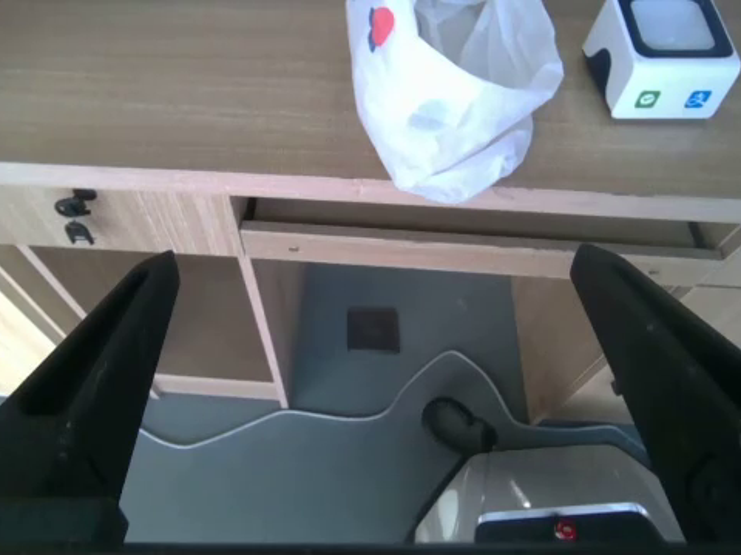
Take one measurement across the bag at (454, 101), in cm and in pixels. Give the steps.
True size ≈ 15.7 cm
Edge pixels: (355, 101), (545, 101)
Apparent size = 545 − 355 = 190 px
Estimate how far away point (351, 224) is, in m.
0.557
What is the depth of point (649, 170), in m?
0.453
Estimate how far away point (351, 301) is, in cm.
120.2
